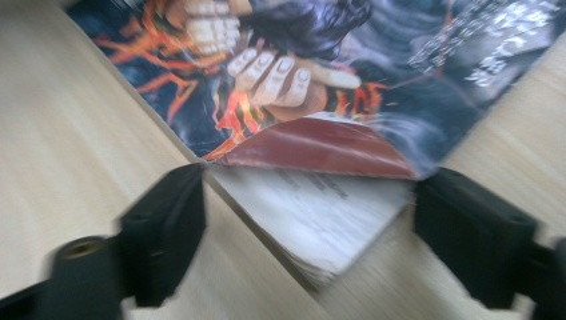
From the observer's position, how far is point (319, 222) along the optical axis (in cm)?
8.6

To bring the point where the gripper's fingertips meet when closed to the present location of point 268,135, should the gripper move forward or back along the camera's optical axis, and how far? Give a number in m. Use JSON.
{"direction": "back", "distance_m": 0.019}

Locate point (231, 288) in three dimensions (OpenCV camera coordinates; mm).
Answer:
(-18, 45, 101)

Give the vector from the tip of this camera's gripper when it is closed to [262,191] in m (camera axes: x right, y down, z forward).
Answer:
(-0.015, 0.003, -0.022)

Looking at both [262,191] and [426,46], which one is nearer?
[262,191]

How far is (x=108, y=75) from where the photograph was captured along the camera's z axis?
5.46 inches

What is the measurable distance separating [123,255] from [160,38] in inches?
4.25

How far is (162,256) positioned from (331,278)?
0.058m

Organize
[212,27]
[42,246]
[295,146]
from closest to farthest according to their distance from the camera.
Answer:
[295,146], [42,246], [212,27]

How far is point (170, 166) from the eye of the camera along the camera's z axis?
0.393ft

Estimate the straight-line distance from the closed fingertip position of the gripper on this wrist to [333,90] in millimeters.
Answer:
37

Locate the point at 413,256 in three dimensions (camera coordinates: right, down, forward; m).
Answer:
(0.046, 0.034, 0.101)

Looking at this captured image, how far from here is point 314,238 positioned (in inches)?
3.58

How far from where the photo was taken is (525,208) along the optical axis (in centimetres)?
10.4

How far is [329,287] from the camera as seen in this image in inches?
3.90

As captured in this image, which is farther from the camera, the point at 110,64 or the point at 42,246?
the point at 110,64

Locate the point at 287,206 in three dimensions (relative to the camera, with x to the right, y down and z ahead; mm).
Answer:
(2, 14, 88)

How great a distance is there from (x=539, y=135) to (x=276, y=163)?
107mm

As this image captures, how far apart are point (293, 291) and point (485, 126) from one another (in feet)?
0.327

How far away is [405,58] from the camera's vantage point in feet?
0.393

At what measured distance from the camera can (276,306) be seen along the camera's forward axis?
98mm

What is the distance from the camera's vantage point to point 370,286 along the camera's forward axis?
9.8cm

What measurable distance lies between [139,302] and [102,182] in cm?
7.5

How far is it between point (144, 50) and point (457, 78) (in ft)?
0.442

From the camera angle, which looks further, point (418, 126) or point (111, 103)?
point (111, 103)

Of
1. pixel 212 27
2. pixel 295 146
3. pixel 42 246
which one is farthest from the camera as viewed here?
pixel 212 27

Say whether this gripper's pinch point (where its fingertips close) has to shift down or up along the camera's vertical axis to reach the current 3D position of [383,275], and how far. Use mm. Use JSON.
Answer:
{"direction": "down", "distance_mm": 33}
